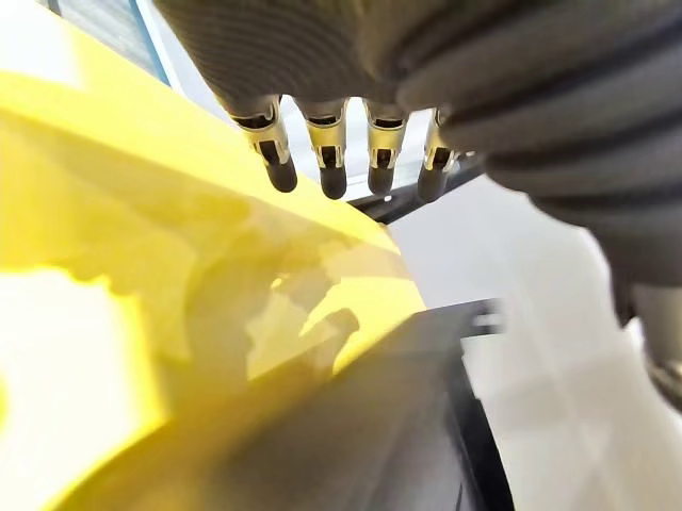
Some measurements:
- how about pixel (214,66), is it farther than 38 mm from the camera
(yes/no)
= yes
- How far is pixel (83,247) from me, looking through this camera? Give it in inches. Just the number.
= 4.1
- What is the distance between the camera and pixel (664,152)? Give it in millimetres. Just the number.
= 66
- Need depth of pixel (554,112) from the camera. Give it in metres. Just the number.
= 0.065
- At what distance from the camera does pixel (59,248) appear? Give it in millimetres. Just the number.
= 97
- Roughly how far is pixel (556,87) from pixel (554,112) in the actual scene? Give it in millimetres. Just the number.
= 5
